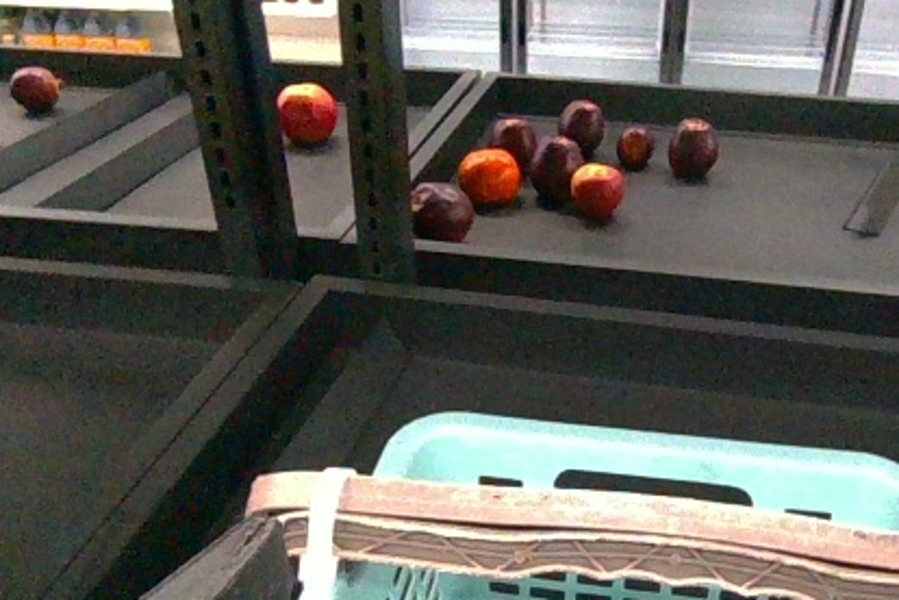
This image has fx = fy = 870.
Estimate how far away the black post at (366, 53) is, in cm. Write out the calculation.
Real span ≈ 5.1 cm
Opposite edges: (343, 55), (402, 51)
Apparent span = √((402 - 343)² + (55 - 51)²) = 59 px
Distance from the camera = focal length · real span / apparent span = 870 · 5.1 / 59 = 75.2 cm
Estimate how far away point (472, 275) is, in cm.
96.0
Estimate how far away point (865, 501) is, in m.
0.448
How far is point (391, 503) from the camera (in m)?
0.262
